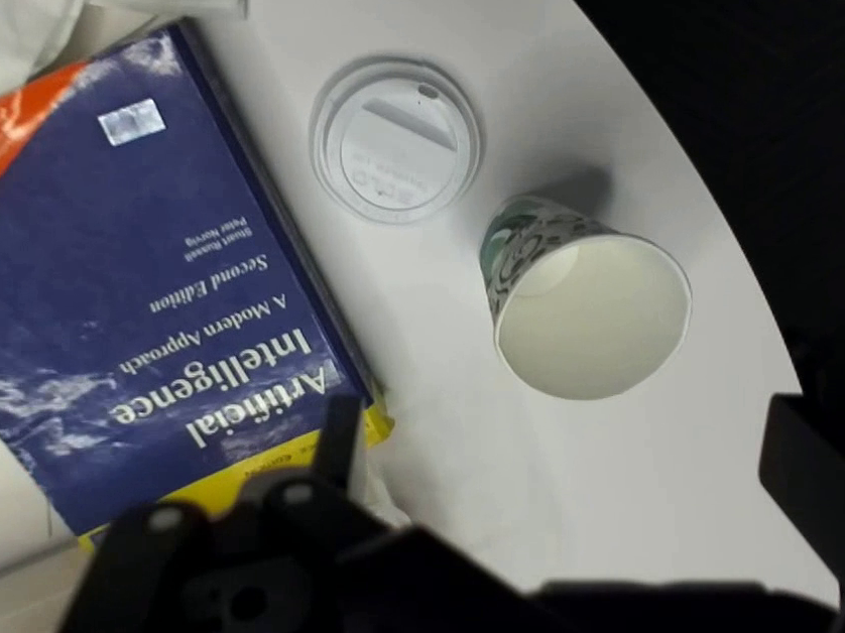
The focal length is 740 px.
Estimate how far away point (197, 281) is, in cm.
35.9
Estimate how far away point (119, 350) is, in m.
0.369
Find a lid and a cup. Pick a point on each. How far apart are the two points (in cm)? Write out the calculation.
Lid: pixel (396, 140), depth ~ 36.7 cm
Cup: pixel (586, 298), depth ~ 35.6 cm
Gap across the image ~ 12.1 cm
Depth gap = 36.7 - 35.6 = 1.1 cm
Distance = sqrt(gap across the image**2 + depth gap**2) = sqrt(12.1**2 + 1.1**2) = 12.1 cm
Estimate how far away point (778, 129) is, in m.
1.263
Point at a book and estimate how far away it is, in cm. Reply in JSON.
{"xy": [93, 273], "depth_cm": 35.1}
